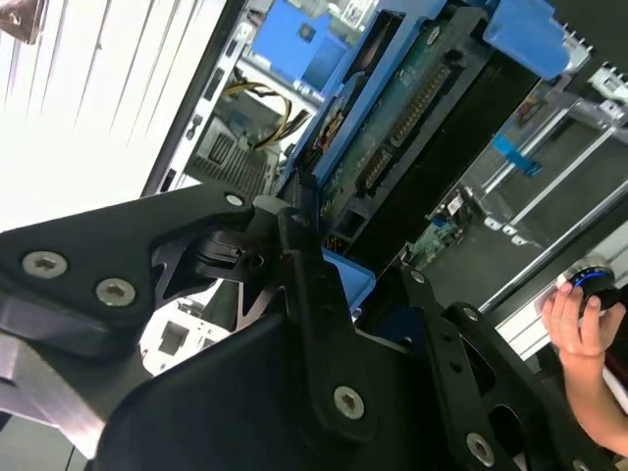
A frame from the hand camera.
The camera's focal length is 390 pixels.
distance camera the disk at <392, 129>
1: 187mm
2: 111mm
=> 2
distance camera point <480, 33>
1: 262mm
2: 57mm
3: 95mm
4: 157mm
=> 3
distance camera point <391, 385>
1: 79mm
2: 118mm
=> 1
distance camera point <454, 164>
1: 71mm
2: 109mm
3: 47mm
=> 2
distance camera point <423, 113>
1: 106mm
2: 215mm
=> 1
distance camera point <310, 332>
1: 73mm
2: 143mm
=> 1
Does point <407, 116> appear deeper in the image than point <547, 106>?
1: No
2: Yes
=> 1
